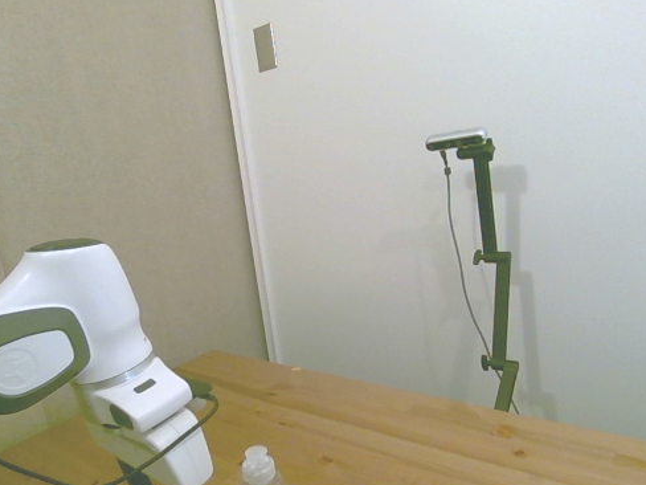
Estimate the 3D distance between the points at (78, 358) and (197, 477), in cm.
15.9
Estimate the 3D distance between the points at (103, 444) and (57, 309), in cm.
22.4
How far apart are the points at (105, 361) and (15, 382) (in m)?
0.08
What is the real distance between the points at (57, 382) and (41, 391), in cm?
1.4
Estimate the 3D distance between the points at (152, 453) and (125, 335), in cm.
11.9
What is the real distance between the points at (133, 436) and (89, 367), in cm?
9.7
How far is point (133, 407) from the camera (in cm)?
47.6
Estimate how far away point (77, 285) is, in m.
0.47
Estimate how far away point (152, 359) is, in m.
0.53
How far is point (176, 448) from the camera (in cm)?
48.1
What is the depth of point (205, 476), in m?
0.50
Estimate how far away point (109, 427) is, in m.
0.53
